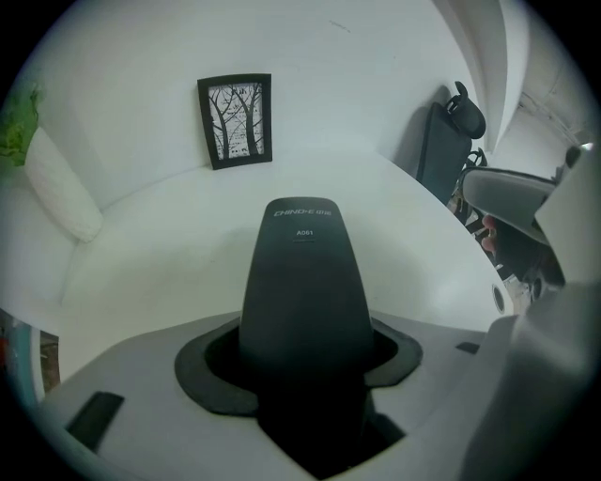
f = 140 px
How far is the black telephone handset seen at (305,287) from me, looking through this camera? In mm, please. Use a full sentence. The black telephone handset seen at (305,287) has a depth from the camera of 73 millimeters.
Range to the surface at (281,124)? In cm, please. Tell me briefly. The depth of the surface at (281,124) is 22.6 centimeters.
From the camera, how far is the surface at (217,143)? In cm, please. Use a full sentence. Measured from the camera, the surface at (217,143) is 19.0 centimeters away.
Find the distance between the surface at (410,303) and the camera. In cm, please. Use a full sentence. The surface at (410,303) lies at roughly 12.6 centimeters from the camera.
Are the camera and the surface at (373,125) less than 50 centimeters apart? yes
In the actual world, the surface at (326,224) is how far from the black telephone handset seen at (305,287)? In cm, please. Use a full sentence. The Euclidean distance from the surface at (326,224) to the black telephone handset seen at (305,287) measures 4.5 centimeters.
